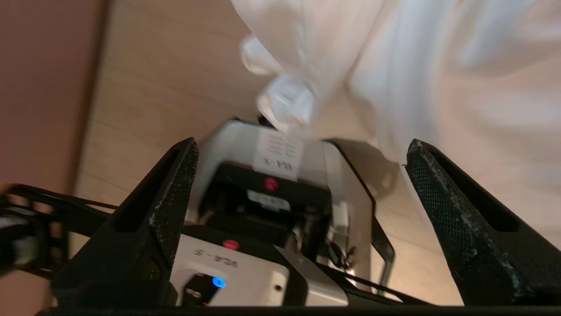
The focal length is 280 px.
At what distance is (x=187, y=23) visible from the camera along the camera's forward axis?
2.892ft

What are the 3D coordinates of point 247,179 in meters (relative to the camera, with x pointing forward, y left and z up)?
(0.674, 0.082, -0.048)

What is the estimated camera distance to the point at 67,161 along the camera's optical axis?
0.958 metres

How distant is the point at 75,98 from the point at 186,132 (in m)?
0.358

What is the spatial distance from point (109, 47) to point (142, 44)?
11.8cm

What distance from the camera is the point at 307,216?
0.696 meters

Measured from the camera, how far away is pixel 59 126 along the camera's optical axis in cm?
88.0

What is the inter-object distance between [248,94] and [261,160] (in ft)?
0.973

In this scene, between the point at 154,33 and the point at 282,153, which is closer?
the point at 282,153

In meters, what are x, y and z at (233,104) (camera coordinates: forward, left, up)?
(0.889, 0.151, 0.172)

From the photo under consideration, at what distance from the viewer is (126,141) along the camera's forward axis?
39.74 inches

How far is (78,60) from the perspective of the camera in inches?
34.10

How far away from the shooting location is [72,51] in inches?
33.05

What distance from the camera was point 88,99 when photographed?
37.25 inches

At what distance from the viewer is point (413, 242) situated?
85.2 cm

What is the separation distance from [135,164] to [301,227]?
2.198ft

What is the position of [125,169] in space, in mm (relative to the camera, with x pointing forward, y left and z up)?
(1040, 577, -35)

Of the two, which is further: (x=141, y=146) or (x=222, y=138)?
(x=141, y=146)

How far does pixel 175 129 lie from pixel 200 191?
0.324 meters

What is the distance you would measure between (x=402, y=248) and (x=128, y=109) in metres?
1.014
